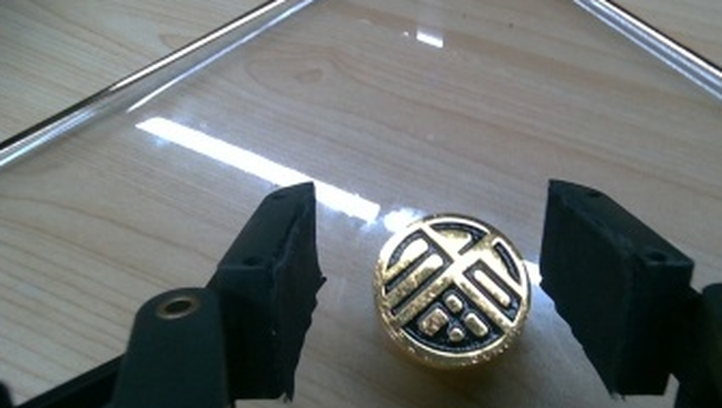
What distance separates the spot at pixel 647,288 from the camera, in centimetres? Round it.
6 centimetres.

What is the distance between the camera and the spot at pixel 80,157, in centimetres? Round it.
15 centimetres.

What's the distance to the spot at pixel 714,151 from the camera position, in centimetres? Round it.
14 centimetres.

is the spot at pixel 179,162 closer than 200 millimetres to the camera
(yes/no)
Yes.

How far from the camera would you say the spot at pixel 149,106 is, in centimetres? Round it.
16 centimetres.

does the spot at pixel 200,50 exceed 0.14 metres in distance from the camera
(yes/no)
Yes.

